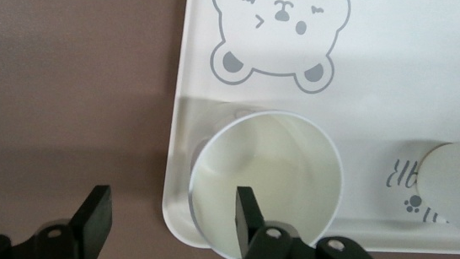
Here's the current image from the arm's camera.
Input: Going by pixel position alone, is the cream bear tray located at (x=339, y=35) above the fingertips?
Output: yes
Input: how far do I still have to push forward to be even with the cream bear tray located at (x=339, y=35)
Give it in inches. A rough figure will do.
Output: 3 in
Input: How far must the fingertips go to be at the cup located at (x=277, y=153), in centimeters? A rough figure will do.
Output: 9 cm
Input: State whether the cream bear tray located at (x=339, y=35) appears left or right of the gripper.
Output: right
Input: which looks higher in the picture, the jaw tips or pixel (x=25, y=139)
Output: pixel (x=25, y=139)
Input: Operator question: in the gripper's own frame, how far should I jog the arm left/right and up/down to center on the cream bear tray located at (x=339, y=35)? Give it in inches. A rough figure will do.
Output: 5 in right, 4 in up
